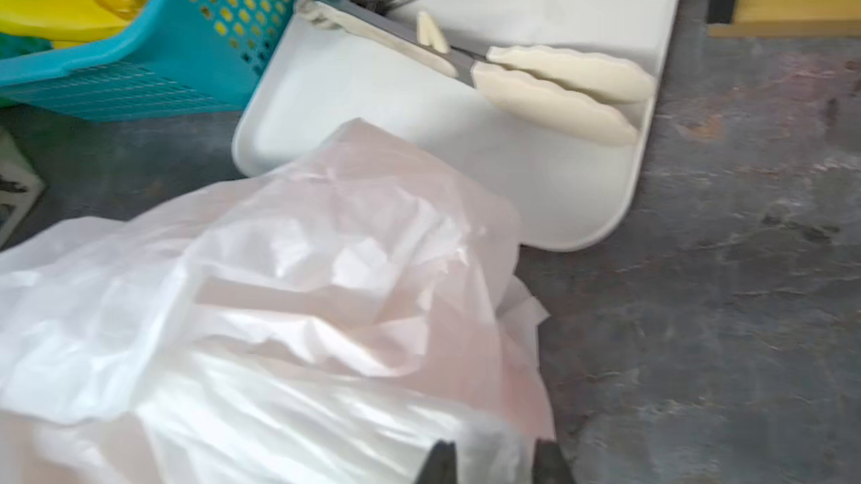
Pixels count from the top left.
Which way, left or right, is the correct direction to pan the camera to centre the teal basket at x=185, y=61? Left.
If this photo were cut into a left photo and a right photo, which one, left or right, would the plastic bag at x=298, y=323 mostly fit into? Left.
